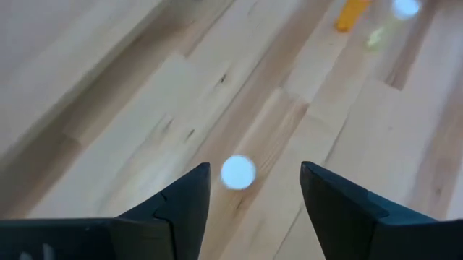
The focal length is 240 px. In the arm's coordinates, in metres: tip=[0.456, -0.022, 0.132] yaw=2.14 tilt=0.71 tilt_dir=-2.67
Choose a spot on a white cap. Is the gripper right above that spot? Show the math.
White cap: pixel (239, 168)
Spot straight below the gripper: (232, 198)
Error right in the picture: about 0.000 m
Error up in the picture: about 0.017 m
Picture right, in the arm's axes = (cos(yaw), sin(yaw)) = (cos(2.14), sin(2.14)) = (-0.539, 0.842)
Picture up, in the arm's axes = (-sin(yaw), cos(yaw)) = (-0.842, -0.539)
Move = error right * picture right + error up * picture up = 0.000 * (-0.539, 0.842) + 0.017 * (-0.842, -0.539) = (-0.014, -0.009) m
New position = tip + move = (0.456, -0.022) + (-0.014, -0.009) = (0.442, -0.031) m
Length of the move = sqrt((-0.014)^2 + (-0.009)^2) = 0.017 m
Lined up (within 0.02 m)? 0.017 < 0.02, so yes
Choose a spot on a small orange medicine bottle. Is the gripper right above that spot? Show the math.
Small orange medicine bottle: pixel (349, 22)
Spot straight below the gripper: (232, 198)
Error right in the picture: about 0.145 m
Error up in the picture: about 0.214 m
Picture right, in the arm's axes = (cos(yaw), sin(yaw)) = (cos(2.14), sin(2.14)) = (-0.539, 0.842)
Picture up, in the arm's axes = (-sin(yaw), cos(yaw)) = (-0.842, -0.539)
Move = error right * picture right + error up * picture up = 0.145 * (-0.539, 0.842) + 0.214 * (-0.842, -0.539) = (-0.258, 0.007) m
New position = tip + move = (0.456, -0.022) + (-0.258, 0.007) = (0.198, -0.015) m
Length of the move = sqrt((-0.258)^2 + 0.007^2) = 0.258 m
Lined up (within 0.02 m)? 0.258 >= 0.02, so no
